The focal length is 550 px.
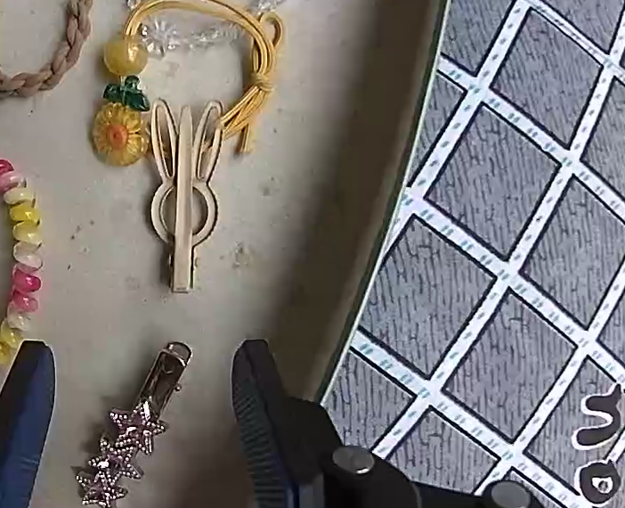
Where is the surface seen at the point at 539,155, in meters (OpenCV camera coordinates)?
(0.077, -0.030, 0.168)

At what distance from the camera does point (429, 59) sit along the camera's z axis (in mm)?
135

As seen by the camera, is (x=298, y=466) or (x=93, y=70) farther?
(x=93, y=70)

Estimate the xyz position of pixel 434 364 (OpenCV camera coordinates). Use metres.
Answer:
(0.039, 0.034, 0.166)

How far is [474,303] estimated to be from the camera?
0.167m

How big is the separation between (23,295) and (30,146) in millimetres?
49

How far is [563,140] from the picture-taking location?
0.169m

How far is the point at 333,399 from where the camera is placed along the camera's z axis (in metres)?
0.165

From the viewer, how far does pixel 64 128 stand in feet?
0.516

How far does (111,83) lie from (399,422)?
5.49 inches

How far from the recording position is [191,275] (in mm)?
158

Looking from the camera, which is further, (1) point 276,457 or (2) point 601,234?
(2) point 601,234

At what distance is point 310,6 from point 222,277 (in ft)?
0.292

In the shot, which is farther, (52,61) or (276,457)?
(52,61)

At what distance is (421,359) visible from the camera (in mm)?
166

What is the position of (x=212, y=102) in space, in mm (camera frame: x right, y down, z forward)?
(-28, -44, 155)

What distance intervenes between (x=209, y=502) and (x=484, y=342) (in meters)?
0.099

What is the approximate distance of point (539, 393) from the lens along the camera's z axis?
0.548 feet

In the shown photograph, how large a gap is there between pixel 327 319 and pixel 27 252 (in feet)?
0.305

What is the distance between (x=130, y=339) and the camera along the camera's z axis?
15.9 cm

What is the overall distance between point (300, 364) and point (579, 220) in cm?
10.3
